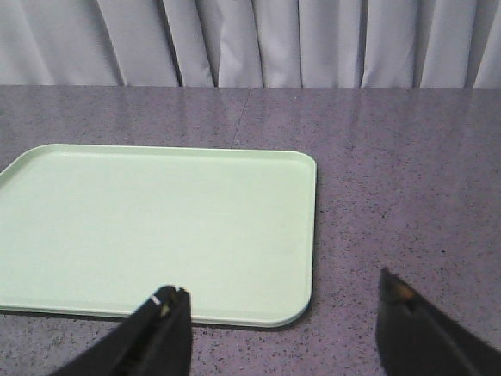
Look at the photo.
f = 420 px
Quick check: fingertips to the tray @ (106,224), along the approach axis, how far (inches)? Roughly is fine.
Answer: 12 inches
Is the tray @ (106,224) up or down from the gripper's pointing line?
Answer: Down
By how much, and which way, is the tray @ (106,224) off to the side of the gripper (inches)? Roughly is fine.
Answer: Left 7 inches
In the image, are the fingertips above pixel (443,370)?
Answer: Yes
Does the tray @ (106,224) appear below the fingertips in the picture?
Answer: No
